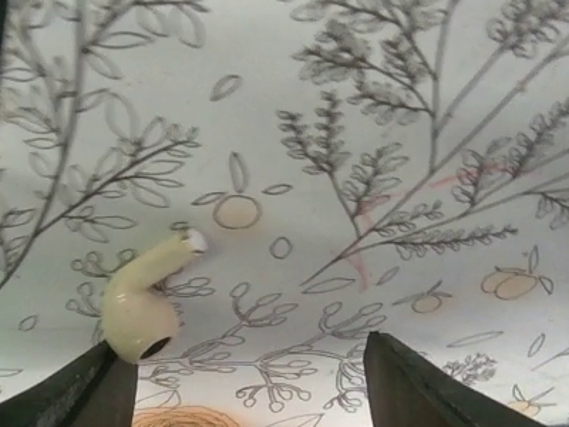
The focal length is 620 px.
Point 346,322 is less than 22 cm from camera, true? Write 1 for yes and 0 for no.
1

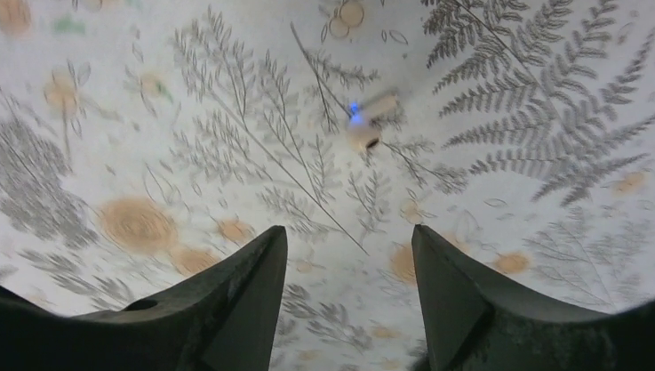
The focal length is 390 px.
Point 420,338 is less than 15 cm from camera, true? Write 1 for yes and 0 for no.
0

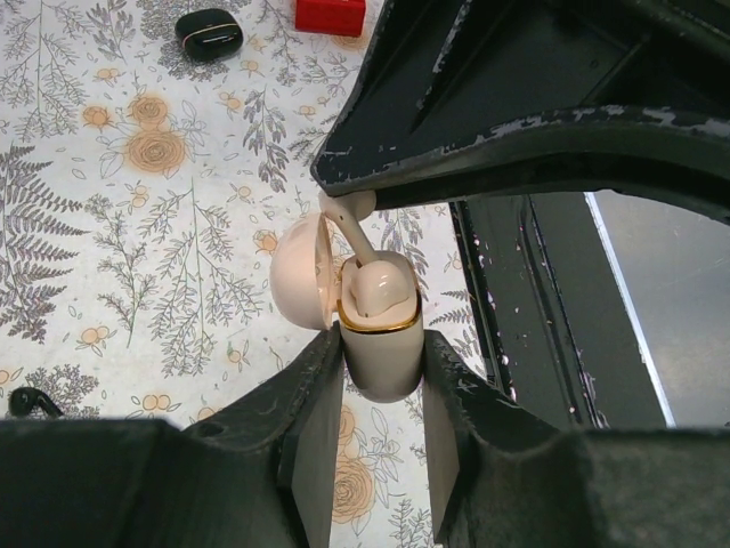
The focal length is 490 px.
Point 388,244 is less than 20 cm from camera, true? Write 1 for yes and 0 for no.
0

